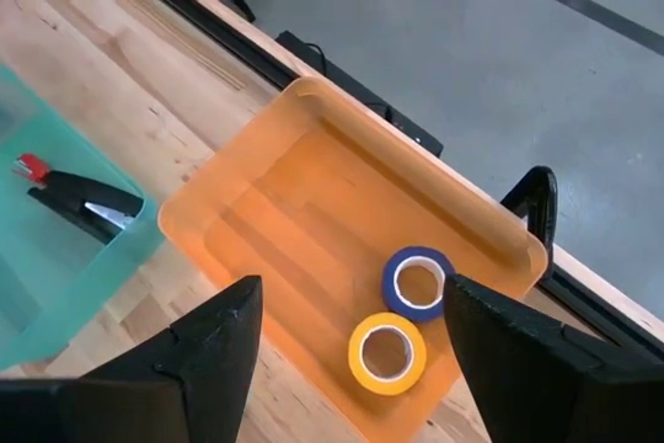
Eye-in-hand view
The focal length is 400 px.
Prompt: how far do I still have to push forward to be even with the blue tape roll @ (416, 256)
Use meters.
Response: 0.210 meters.

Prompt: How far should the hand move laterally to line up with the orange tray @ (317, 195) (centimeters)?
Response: Left by 1.4 centimeters.

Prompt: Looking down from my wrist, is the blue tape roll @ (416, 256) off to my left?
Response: No.

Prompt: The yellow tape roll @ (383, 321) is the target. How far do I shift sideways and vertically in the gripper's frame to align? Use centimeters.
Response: Right by 3.9 centimeters, down by 13.1 centimeters.

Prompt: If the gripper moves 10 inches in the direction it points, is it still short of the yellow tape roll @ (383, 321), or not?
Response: No.

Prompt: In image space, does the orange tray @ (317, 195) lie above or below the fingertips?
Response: Above.

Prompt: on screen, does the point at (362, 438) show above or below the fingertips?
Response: Below.

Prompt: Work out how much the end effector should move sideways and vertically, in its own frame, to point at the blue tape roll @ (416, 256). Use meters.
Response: Right by 0.070 meters, down by 0.090 meters.

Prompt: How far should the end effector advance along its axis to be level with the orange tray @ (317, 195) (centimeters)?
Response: 27.6 centimeters.

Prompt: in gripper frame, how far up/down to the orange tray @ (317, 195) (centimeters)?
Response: Down by 5.6 centimeters.

